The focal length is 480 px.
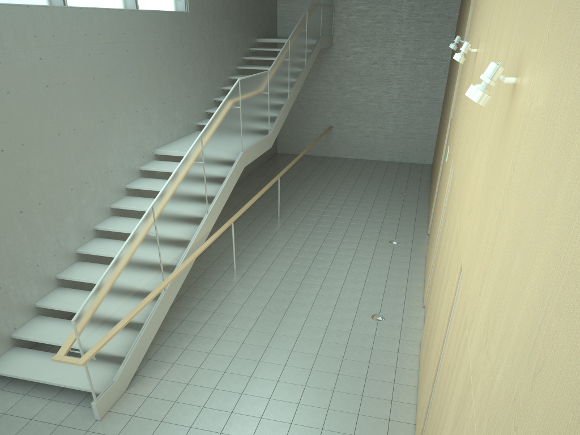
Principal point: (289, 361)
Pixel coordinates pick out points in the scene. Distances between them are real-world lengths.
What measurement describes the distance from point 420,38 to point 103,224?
1043 centimetres

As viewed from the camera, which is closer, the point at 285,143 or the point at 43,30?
the point at 43,30

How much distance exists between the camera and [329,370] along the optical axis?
570 centimetres

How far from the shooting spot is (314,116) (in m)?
14.1

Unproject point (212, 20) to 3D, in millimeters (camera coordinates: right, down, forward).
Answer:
(-1503, -6627, 9355)

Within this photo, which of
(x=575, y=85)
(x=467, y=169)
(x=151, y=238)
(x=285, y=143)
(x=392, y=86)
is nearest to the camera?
(x=575, y=85)

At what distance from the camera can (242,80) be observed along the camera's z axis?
7240mm

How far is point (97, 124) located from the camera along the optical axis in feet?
21.4

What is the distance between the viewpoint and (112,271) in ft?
15.6

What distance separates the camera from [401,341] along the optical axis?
623cm

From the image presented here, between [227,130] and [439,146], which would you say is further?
[439,146]

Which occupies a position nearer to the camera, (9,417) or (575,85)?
(575,85)

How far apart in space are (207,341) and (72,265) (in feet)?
7.10

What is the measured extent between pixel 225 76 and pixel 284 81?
5.76ft

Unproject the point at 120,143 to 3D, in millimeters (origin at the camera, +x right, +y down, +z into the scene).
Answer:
(-2502, -3224, 7099)

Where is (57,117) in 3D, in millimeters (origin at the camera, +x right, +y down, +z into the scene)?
(-2808, -2946, 5810)

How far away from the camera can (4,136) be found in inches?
202

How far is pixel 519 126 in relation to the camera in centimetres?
204

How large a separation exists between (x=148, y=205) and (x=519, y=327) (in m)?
6.60

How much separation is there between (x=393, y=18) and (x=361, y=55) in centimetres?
112

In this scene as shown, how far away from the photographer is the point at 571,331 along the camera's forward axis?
1.08 metres

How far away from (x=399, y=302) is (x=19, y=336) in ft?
16.5

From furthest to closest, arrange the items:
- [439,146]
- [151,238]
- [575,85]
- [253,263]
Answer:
[439,146]
[253,263]
[151,238]
[575,85]
